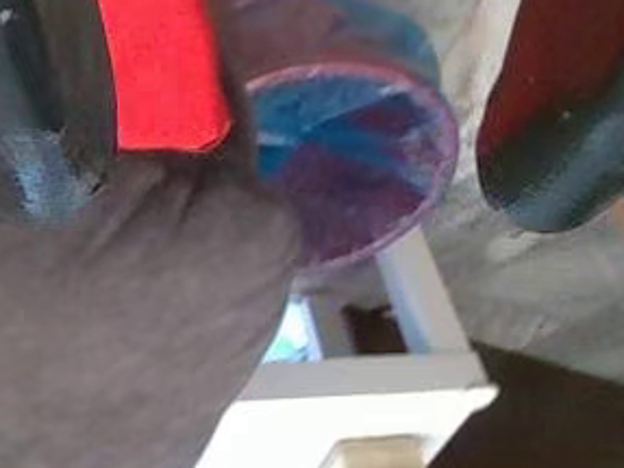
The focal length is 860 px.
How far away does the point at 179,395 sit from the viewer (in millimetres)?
375

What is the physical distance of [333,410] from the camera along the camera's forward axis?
911 mm

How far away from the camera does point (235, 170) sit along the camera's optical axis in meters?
0.354

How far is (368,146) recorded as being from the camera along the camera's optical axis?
81.0 cm

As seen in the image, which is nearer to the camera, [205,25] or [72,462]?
[205,25]

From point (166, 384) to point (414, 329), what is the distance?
66.9cm

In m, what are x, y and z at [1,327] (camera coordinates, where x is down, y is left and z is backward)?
(0.036, 0.118, -0.317)

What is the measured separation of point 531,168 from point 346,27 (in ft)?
1.995

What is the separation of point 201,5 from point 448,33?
733mm

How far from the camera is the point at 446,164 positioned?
768 mm

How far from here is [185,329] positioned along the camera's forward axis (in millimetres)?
346

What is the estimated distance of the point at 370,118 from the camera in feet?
2.572

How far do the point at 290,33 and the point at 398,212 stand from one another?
0.230 meters

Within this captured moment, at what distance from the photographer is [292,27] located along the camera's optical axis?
0.662 m

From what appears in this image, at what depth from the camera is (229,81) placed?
34.2 centimetres

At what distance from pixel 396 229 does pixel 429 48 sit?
0.176 m

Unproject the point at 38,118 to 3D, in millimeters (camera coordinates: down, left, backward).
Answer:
(-10, 23, -71)

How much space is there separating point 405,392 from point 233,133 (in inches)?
23.85

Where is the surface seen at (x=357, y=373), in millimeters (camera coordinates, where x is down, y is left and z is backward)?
(148, -46, -920)
